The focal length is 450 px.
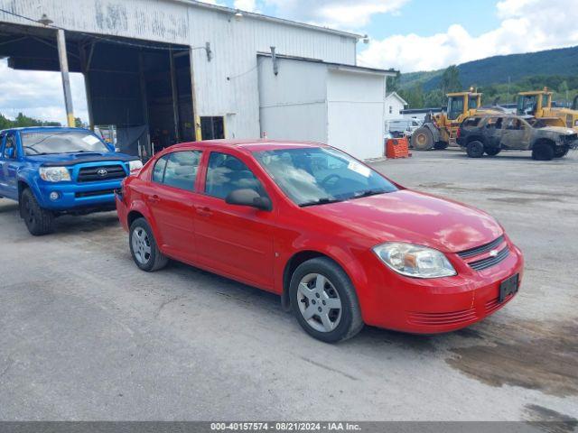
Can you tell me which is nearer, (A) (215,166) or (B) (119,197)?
(A) (215,166)

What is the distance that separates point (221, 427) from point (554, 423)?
1.94m

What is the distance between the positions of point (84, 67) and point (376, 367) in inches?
938

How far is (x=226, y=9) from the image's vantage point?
1903cm

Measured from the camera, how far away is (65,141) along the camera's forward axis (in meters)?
8.84

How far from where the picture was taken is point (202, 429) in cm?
267

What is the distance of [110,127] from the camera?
87.9ft

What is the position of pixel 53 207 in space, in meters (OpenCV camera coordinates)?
(-3.85, -0.16, 7.42)

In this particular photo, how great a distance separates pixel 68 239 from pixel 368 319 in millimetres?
6012

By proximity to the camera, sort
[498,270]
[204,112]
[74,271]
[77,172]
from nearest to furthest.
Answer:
1. [498,270]
2. [74,271]
3. [77,172]
4. [204,112]

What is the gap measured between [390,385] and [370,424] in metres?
0.44

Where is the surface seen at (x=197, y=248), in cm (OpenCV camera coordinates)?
(-95, 33, 473)

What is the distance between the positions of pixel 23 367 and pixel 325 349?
7.53 ft

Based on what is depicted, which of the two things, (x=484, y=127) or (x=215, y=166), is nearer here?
(x=215, y=166)

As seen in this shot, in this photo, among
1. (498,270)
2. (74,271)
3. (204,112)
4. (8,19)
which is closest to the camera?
(498,270)

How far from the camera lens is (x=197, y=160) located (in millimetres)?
4848

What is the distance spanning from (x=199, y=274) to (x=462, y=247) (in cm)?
322

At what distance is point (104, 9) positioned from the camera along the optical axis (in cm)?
1552

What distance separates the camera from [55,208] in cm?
746

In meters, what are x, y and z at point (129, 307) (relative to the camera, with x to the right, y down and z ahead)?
(-1.58, 0.90, 4.51)

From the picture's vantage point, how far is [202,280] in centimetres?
528

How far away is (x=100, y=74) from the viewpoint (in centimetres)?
2420

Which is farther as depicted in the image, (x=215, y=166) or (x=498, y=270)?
(x=215, y=166)
